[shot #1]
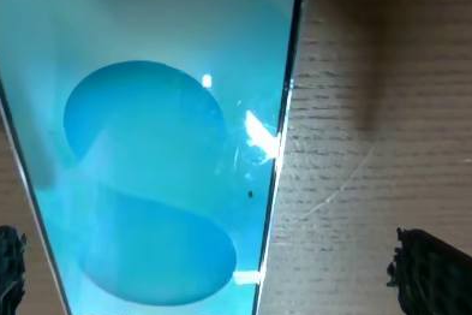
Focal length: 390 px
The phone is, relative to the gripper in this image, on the left.
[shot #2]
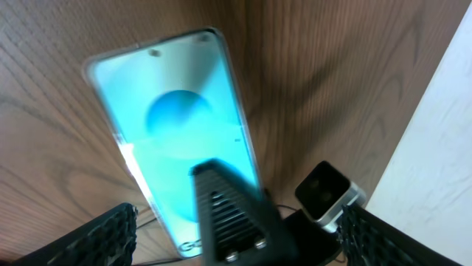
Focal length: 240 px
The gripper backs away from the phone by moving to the right.
